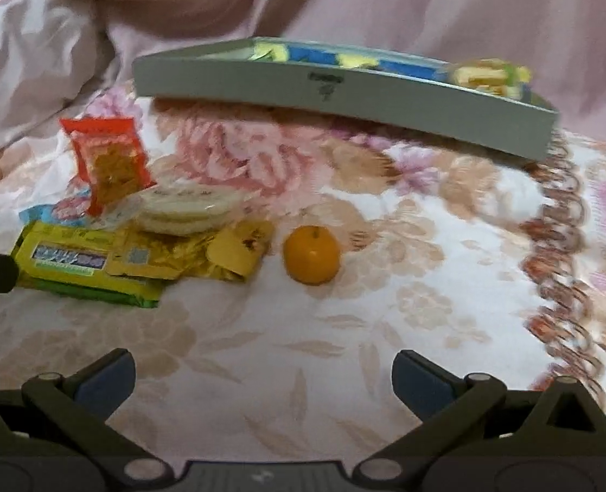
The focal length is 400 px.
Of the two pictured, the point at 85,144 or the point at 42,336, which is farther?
the point at 85,144

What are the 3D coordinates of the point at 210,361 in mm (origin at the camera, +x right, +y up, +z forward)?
(-45, -57, 189)

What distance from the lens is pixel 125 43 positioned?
43.7cm

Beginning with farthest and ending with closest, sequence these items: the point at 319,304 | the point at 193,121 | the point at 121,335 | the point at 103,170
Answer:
the point at 193,121 > the point at 103,170 > the point at 319,304 > the point at 121,335

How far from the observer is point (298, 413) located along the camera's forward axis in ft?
0.55

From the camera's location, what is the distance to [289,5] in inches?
21.15

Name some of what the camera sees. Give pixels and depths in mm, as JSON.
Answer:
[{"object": "orange", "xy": [312, 255], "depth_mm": 232}]

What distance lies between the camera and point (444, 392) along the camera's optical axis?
0.10 meters

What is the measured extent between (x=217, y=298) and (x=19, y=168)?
31.7 cm

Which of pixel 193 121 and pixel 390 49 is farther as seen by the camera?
pixel 390 49

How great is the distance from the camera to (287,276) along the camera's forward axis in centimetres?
24.2

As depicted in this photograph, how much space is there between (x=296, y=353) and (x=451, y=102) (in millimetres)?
185

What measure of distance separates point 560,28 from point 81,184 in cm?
65.0

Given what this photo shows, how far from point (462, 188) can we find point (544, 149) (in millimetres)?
69

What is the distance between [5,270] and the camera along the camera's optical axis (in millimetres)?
148

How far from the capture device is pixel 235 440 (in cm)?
15.5

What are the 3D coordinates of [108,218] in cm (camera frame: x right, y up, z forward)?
(-13.9, 2.0, 26.5)

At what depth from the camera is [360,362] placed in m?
0.19
